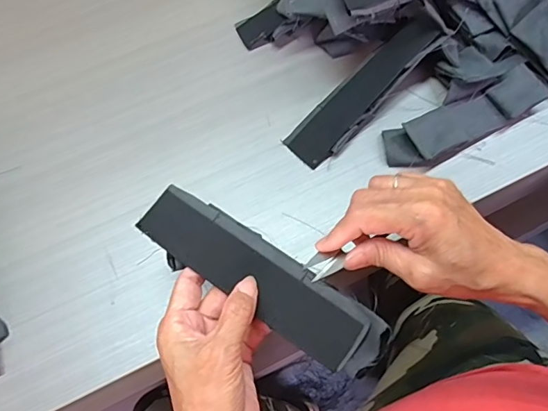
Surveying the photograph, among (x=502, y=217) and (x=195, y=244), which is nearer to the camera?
(x=195, y=244)

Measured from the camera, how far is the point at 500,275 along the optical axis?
278 mm

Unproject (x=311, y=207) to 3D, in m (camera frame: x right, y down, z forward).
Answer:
(0.037, 0.002, 0.431)

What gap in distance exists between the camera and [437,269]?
28.0cm

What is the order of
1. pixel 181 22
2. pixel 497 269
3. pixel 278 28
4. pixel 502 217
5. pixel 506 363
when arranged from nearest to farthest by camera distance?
pixel 497 269, pixel 506 363, pixel 278 28, pixel 181 22, pixel 502 217

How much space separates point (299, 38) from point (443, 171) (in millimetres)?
221

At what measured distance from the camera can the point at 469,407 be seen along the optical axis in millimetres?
333

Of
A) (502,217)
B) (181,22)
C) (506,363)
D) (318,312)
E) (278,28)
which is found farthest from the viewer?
(502,217)

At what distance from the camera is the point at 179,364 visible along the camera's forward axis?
282 mm

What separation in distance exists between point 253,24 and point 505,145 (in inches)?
11.98

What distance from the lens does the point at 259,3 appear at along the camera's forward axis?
1.722 feet

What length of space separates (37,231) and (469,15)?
0.484 m

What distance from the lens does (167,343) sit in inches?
11.58

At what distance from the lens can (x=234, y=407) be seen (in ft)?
0.901

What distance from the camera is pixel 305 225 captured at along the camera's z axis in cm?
42.4

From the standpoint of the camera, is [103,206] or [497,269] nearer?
[497,269]

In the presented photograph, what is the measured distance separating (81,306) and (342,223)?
269 millimetres

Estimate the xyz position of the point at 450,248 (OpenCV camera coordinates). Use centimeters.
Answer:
(11.1, 2.7, 27.4)

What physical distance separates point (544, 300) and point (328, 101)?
0.893 ft

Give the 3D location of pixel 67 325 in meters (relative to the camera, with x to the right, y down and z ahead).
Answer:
(-0.187, 0.109, 0.418)

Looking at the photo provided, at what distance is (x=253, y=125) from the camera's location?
1.567 feet

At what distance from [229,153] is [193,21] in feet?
0.638

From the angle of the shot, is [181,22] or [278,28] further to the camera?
[181,22]
